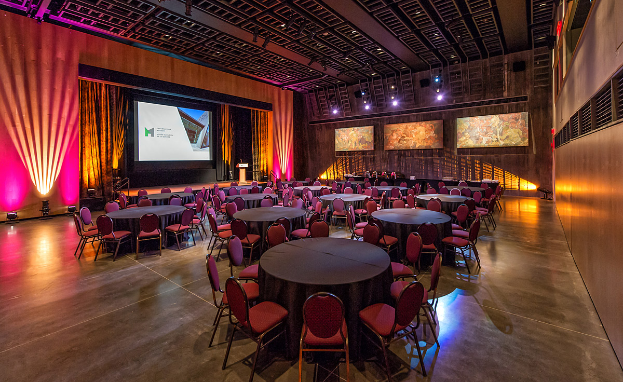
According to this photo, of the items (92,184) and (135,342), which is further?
(92,184)

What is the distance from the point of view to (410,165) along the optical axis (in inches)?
618

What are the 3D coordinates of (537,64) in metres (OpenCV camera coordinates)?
(9.19, -5.17, 12.09)

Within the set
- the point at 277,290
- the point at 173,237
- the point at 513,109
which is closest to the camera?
the point at 277,290

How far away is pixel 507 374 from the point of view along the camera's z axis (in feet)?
8.14

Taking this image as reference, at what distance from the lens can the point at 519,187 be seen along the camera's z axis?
42.9 feet

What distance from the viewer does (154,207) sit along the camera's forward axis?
6.91m

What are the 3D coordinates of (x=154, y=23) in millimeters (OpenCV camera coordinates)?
(-4874, -5213, 9242)

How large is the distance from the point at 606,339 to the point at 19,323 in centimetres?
626

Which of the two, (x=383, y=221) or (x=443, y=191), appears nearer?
(x=383, y=221)

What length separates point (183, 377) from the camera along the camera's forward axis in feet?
8.15

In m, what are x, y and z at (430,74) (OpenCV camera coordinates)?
(5.81, -5.69, 14.48)

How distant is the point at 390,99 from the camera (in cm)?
1603

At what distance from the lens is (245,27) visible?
31.7 feet

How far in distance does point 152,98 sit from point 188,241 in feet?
29.1

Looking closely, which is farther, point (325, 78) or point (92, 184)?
point (325, 78)

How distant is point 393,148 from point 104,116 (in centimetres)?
1320

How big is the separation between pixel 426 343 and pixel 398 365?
0.49m

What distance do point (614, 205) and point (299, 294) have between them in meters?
3.15

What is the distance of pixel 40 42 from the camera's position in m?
9.10

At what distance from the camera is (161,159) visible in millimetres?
13336

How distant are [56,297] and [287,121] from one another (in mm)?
15429

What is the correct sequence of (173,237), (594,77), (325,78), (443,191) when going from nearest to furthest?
(594,77) → (173,237) → (443,191) → (325,78)
